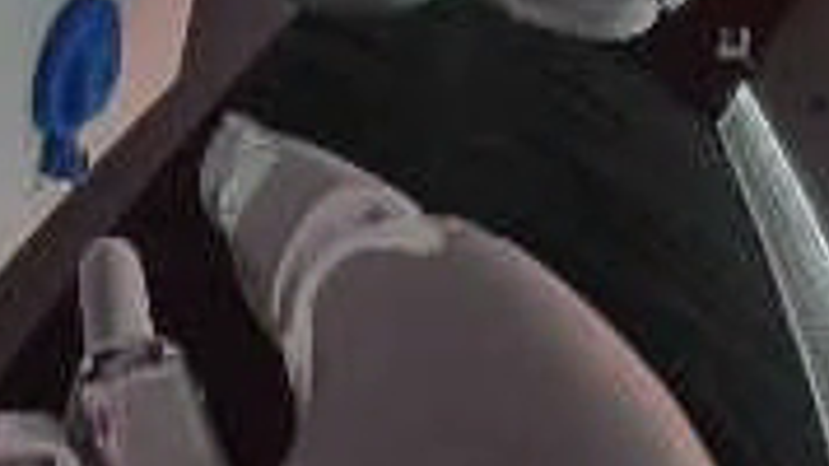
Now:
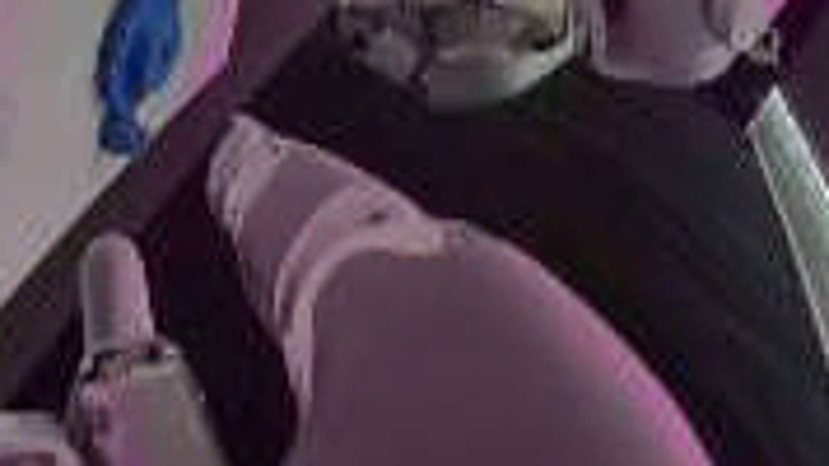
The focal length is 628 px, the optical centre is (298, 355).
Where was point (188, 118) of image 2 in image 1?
[138, 138]
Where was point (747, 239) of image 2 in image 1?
[719, 238]
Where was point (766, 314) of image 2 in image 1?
[738, 312]
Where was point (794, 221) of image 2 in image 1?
[765, 218]
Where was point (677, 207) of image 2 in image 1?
[648, 207]
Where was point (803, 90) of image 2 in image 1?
[773, 88]
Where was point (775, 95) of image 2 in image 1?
[744, 92]
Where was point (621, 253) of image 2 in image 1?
[592, 256]
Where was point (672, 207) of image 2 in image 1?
[643, 207]
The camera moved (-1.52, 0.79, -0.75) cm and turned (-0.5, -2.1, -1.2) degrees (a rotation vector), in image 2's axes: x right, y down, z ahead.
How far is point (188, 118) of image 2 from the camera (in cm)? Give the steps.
Match in image 1: (138, 138)
Lens distortion: too large to triangulate
Depth by eye ≈ 44.0 cm
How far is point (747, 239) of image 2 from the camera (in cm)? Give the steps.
Match in image 1: (719, 238)
Lens distortion: too large to triangulate
Depth by eye ≈ 193.5 cm
